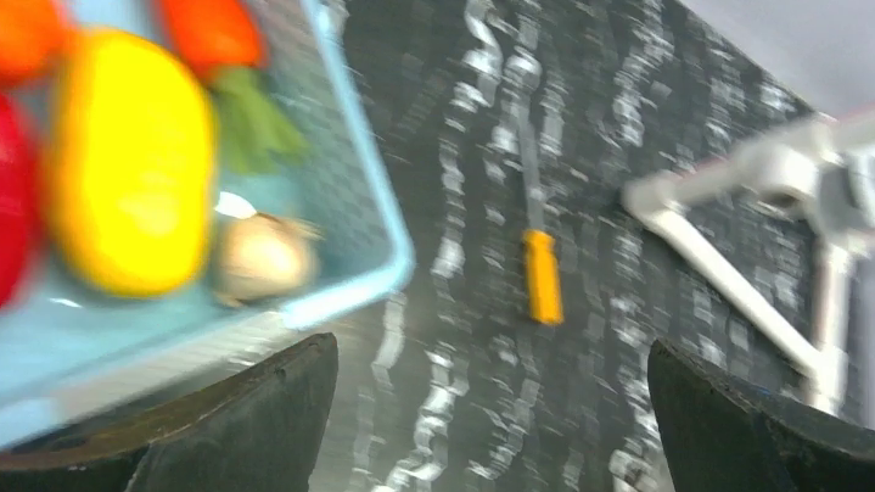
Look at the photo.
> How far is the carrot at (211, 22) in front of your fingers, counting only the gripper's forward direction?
17.9 cm
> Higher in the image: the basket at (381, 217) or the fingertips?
the basket at (381, 217)
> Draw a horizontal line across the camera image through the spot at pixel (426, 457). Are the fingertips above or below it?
above
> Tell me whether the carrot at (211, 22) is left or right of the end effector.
left
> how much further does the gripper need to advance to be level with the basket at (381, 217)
10.2 cm
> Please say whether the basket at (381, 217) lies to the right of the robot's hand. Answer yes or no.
no
